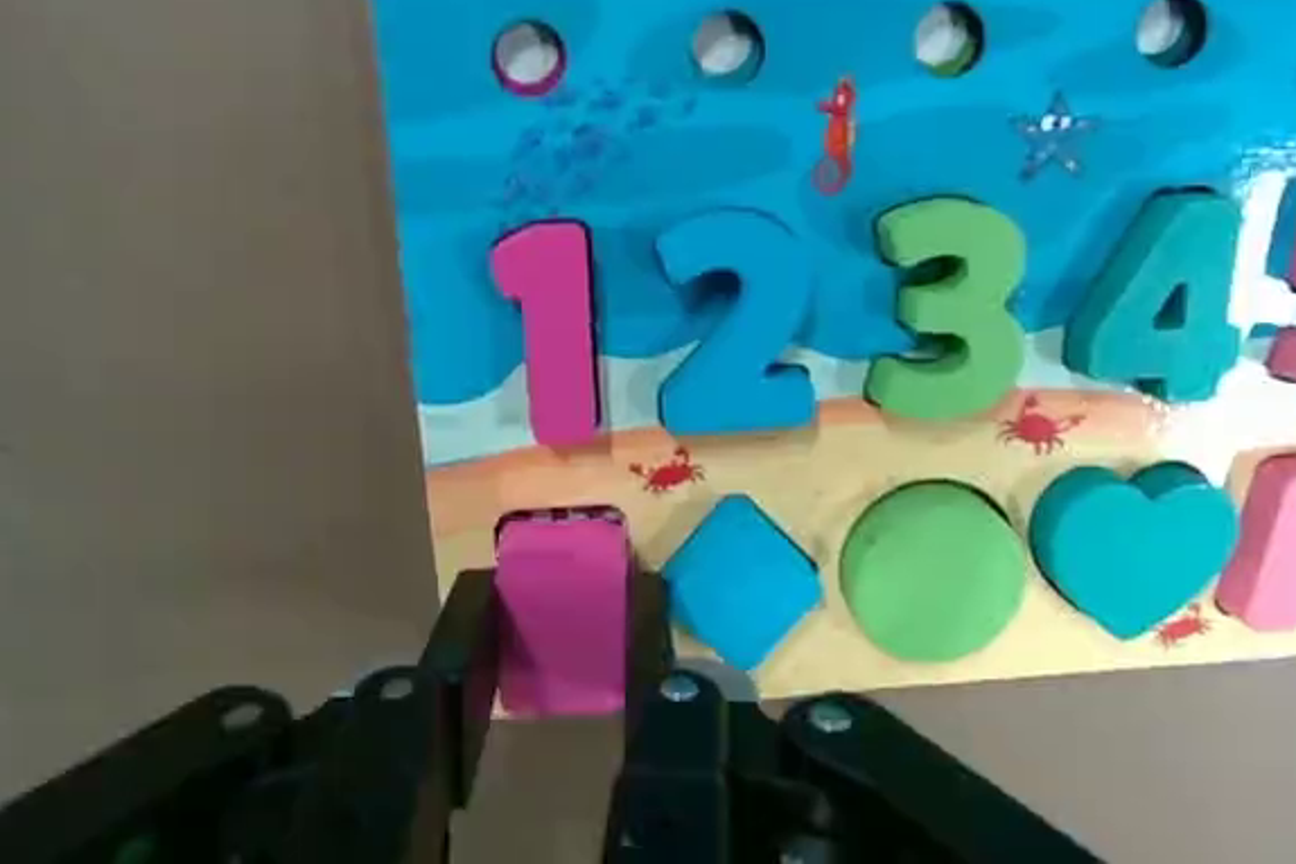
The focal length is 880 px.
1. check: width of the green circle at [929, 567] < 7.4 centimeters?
Yes
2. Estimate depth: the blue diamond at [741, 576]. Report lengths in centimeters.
Around 16.5 centimeters.
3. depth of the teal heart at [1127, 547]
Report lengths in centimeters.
The teal heart at [1127, 547] sits about 16.6 centimeters away.
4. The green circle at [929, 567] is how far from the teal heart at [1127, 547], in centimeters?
Somewhere around 3.9 centimeters.
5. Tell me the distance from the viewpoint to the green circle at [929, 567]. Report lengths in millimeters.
About 166 millimeters.
